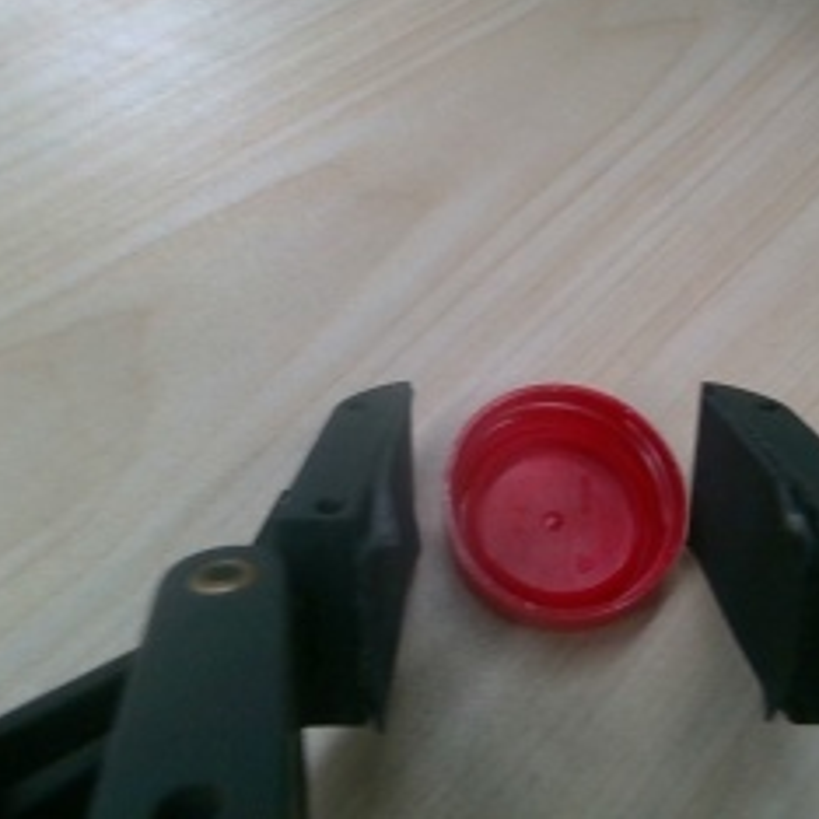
In the real world, how wide is the small red plastic cap at pixel <561, 474>?
Roughly 0.031 meters.
